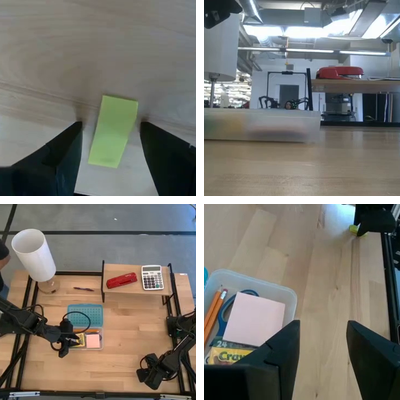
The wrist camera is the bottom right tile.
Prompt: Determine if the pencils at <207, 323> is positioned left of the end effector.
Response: yes

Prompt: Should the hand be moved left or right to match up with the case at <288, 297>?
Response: The case at <288, 297>? left.

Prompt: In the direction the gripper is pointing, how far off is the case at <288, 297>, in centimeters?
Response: I'd say 19.5 cm.

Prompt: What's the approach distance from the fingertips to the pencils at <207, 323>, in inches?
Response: Close to 5.4 in.

